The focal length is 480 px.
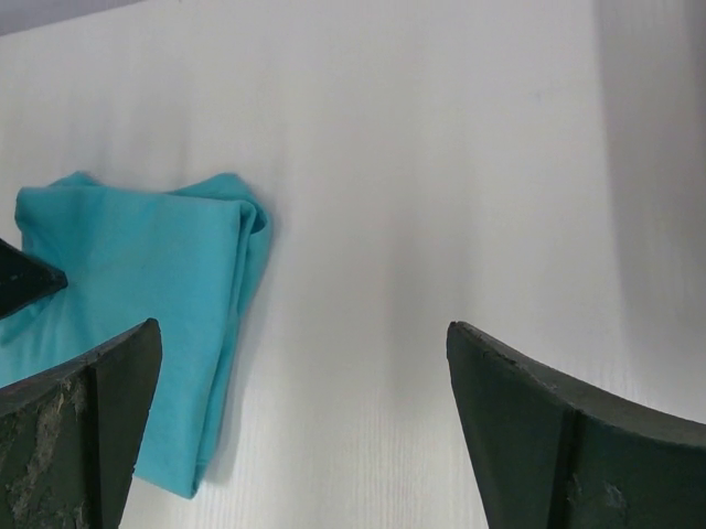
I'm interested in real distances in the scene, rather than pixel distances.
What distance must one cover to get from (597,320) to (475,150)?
0.13 metres

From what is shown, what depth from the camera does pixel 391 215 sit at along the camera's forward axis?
33.2cm

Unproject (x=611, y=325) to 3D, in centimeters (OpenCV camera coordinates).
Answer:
(14.8, 3.5, 28.4)

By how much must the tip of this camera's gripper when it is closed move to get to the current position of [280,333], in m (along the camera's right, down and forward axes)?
(-0.036, 0.027, 0.187)

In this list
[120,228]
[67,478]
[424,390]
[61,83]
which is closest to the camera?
[67,478]

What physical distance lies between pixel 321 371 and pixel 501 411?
22.2 centimetres

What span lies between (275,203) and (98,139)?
19.8cm

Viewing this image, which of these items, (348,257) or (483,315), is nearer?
(483,315)

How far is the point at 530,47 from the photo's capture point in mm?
332

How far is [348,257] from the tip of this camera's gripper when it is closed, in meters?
0.19

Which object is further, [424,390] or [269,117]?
[269,117]

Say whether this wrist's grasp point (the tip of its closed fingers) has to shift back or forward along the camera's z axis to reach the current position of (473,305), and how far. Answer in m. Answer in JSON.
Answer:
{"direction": "forward", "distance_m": 0.158}

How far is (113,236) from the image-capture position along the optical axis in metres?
0.36

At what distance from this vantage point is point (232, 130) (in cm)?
38.2

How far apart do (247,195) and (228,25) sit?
0.542 feet

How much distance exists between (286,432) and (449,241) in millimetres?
168

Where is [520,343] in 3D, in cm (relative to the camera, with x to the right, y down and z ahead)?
(10.0, 4.8, 29.4)

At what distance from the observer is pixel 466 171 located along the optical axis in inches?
12.81

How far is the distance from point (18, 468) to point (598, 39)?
1.225 feet

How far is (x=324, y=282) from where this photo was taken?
1.097 ft

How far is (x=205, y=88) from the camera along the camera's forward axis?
0.40m

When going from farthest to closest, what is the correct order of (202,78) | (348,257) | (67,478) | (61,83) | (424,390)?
(61,83), (202,78), (348,257), (424,390), (67,478)

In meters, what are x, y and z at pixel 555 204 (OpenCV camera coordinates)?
(0.125, -0.037, 0.306)

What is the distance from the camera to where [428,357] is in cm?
30.6

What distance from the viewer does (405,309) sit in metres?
0.32

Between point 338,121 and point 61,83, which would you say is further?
point 61,83

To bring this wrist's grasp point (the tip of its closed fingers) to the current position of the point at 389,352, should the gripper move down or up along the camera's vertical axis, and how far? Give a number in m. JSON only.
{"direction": "down", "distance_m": 0.036}
